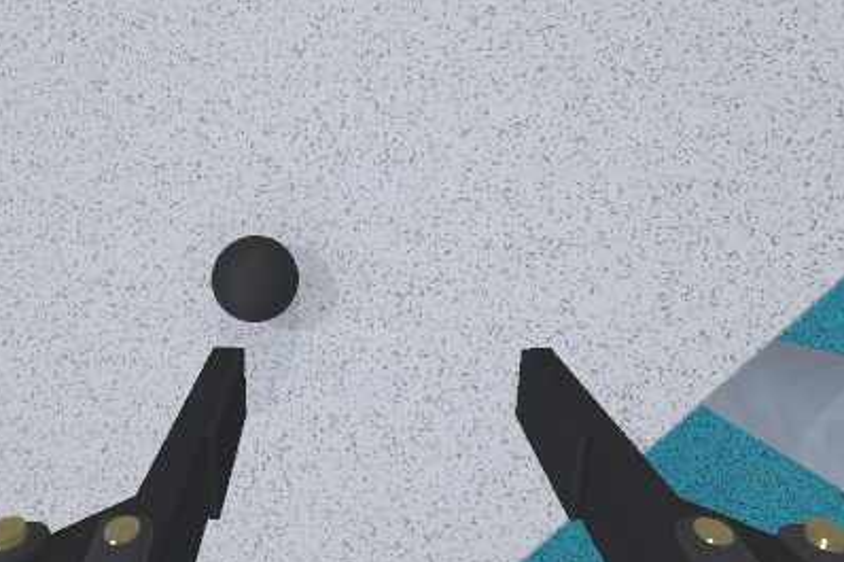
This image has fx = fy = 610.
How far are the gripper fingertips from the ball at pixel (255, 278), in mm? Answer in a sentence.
The straight-line distance between the gripper tips and the ball at pixel (255, 278) is 121 millimetres.
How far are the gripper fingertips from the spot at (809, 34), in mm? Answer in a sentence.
The straight-line distance between the gripper tips and the spot at (809, 34) is 245 millimetres.
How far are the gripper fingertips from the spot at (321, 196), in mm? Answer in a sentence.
The straight-line distance between the gripper tips and the spot at (321, 196) is 157 millimetres.
